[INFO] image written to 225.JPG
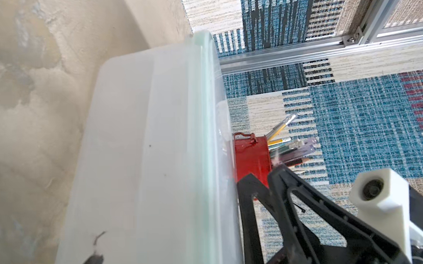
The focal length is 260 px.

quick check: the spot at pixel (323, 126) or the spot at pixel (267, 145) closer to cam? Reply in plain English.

Between the spot at pixel (323, 126) and the spot at pixel (267, 145), the one that comes first in depth is the spot at pixel (267, 145).

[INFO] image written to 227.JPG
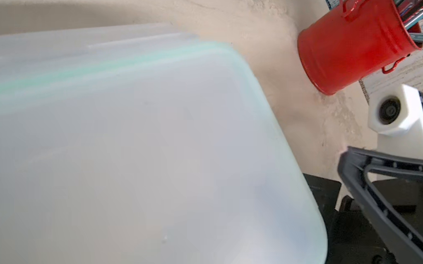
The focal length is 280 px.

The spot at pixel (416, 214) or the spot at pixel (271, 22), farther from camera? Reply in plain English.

Of the spot at pixel (416, 214) and the spot at pixel (271, 22), the camera is farther from the spot at pixel (271, 22).

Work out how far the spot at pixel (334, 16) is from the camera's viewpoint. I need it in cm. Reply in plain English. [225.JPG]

From the lens, the spot at pixel (334, 16) is about 55.7cm away.

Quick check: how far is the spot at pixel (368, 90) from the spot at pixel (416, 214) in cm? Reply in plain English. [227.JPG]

Going straight from the spot at pixel (368, 90) to the spot at pixel (416, 214) covers 39.1cm.

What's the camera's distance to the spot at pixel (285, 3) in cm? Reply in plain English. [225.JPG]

The distance between the lens and the spot at pixel (285, 3) is 50.9cm.

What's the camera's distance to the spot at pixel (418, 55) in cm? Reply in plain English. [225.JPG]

The spot at pixel (418, 55) sits 59.8cm from the camera.

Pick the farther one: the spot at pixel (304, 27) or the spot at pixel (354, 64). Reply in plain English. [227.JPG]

Between the spot at pixel (304, 27) and the spot at pixel (354, 64), the more distant from the lens is the spot at pixel (304, 27).

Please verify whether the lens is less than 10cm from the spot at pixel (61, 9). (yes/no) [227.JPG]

No.

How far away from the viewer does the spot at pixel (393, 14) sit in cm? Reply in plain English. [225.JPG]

In camera coordinates, the spot at pixel (393, 14) has a depth of 56.3cm.

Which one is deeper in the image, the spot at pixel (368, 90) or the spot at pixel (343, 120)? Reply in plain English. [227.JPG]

Seen from the camera, of the spot at pixel (343, 120) and the spot at pixel (368, 90) the further one is the spot at pixel (368, 90).

